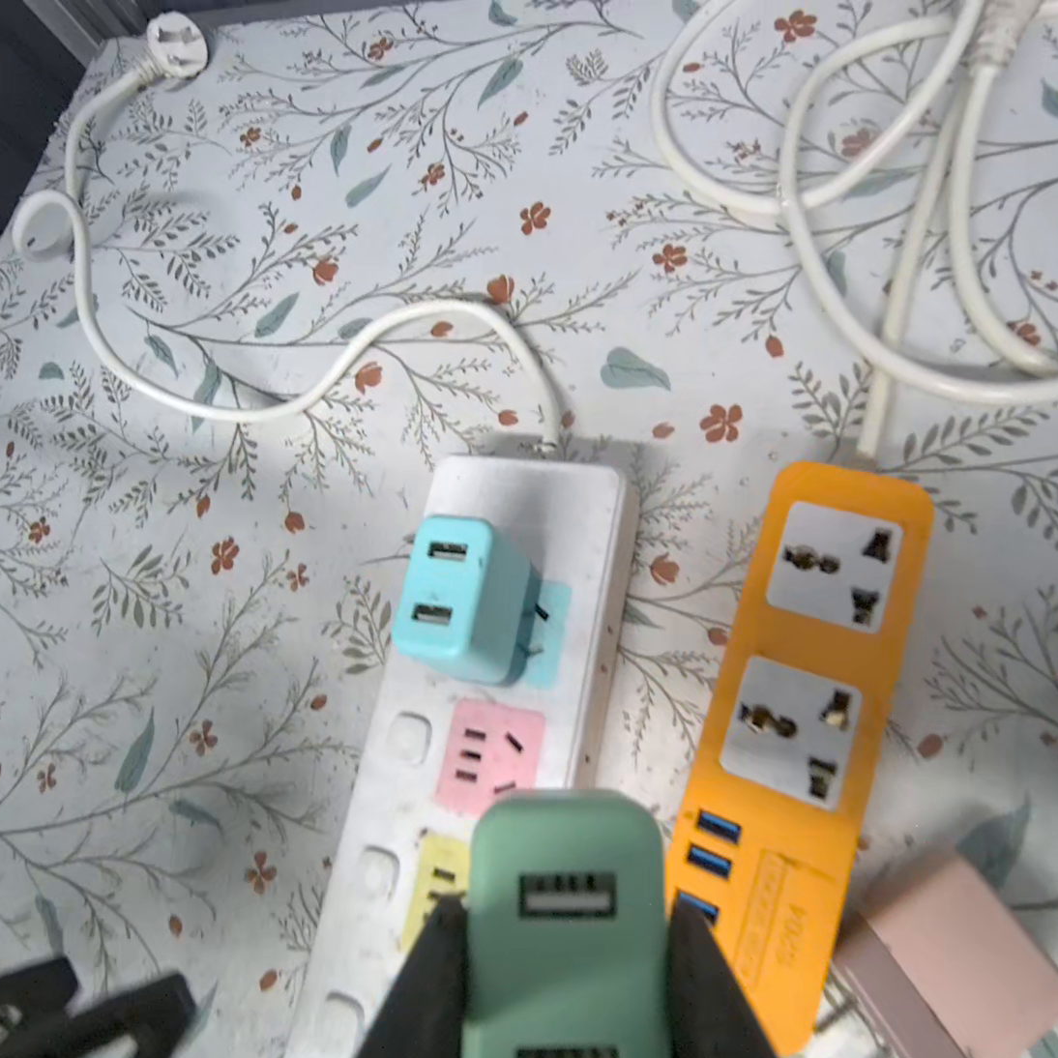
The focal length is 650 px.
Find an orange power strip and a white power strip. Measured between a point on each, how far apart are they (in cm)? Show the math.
Orange power strip: at (768, 828), depth ≈ 18.8 cm
White power strip: at (561, 510), depth ≈ 23.5 cm
Difference across the image ≈ 10.8 cm
Depth difference = 23.5 - 18.8 = 4.7 cm
Straight-line distance = √(difference across the image² + depth difference²) = √(10.8² + 4.7²) = 11.8 cm
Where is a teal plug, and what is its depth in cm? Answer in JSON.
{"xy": [471, 582], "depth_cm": 18.5}
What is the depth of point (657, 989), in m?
0.080
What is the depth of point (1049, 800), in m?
0.197
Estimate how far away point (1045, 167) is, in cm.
25.4
